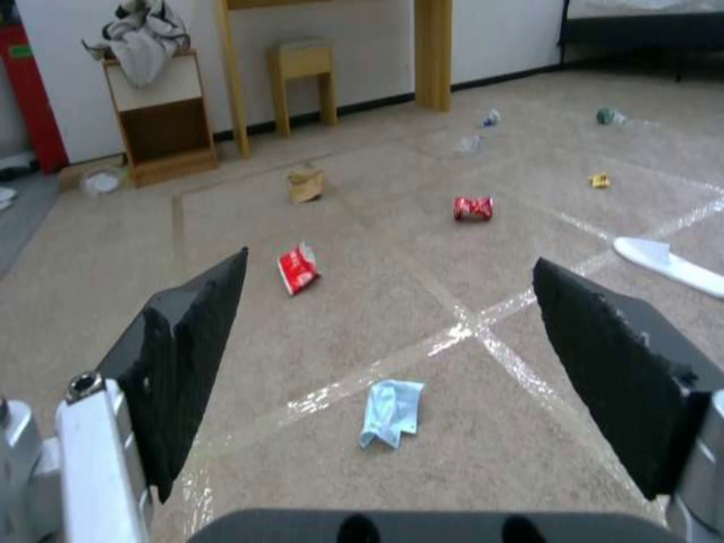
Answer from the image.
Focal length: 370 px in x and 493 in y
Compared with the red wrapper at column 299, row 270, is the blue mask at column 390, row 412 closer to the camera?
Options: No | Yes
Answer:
Yes
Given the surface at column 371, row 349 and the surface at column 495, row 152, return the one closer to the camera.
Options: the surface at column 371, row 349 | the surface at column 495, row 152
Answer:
the surface at column 371, row 349
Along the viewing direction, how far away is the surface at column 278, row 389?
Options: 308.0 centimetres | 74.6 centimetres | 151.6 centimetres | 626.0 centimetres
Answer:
74.6 centimetres
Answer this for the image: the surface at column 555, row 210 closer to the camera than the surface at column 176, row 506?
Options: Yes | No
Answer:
No
